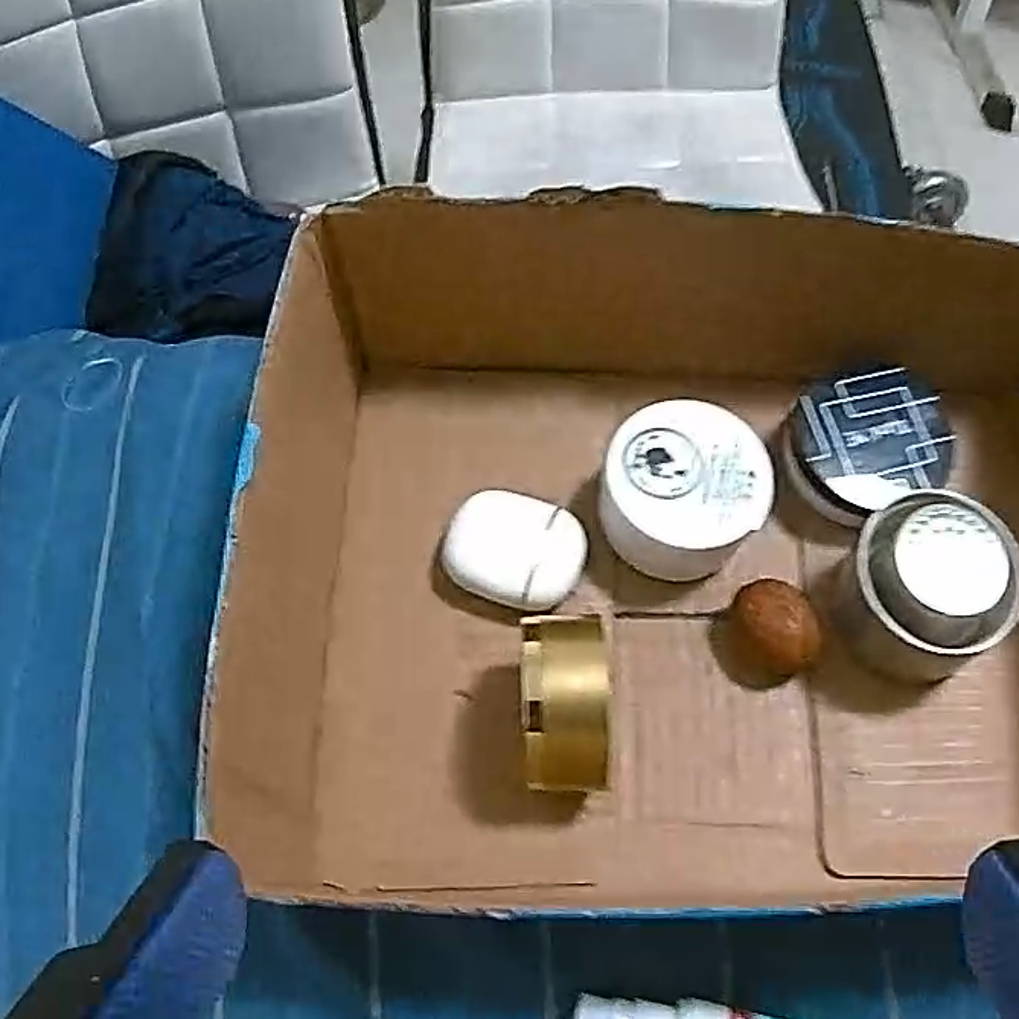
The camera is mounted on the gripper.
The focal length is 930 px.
Operator: Does the white jar measure wider than 4 centimetres? Reply YES or NO.
Robot: YES
Operator: Tell me if the white jar is up or down from the gold lid in this photo.
Robot: up
Operator: Toward which side of the frame must the black tin at 872,442 be moved to get to the gold lid? Say left or right.
Robot: left
Operator: Taking the black tin at 872,442 as the reference point, is the white case at 515,546 to the right or to the left in the picture?
Robot: left
Operator: In the wrist camera image, does the white case at 515,546 need to be moved right or left to be at the white jar?
Robot: right
Operator: Is the white case at 515,546 to the right of the steel filter cup or to the left of it, in the image?
Robot: left
Operator: Horizontally in the image, is the walnut on the left or the right of the steel filter cup?
Robot: left
Operator: Is the white case at 515,546 too big across to fit between gripper fingers set to 2.7 centimetres? Reply YES or NO.
Robot: YES
